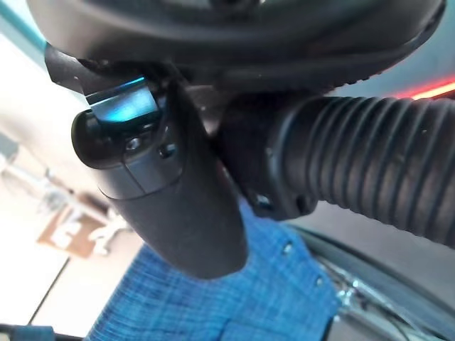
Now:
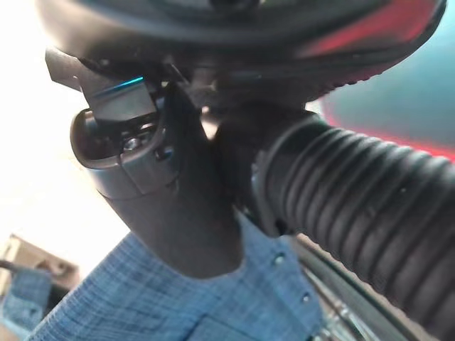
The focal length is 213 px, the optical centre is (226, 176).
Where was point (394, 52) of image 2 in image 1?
on the gripper
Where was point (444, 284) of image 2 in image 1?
out of view
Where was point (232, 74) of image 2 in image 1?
on the gripper
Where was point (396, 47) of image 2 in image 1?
on the gripper
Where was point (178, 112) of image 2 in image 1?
on the gripper
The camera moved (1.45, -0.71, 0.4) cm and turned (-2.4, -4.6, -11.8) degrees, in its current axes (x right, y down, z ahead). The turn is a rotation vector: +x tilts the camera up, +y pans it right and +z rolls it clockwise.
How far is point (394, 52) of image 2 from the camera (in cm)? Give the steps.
Same point in image 1: it moves with the camera, so can't triangulate
Depth ≈ 5.2 cm
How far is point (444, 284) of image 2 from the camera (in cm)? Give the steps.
Same point in image 1: out of view, so can't triangulate
Depth ≈ 3.9 cm
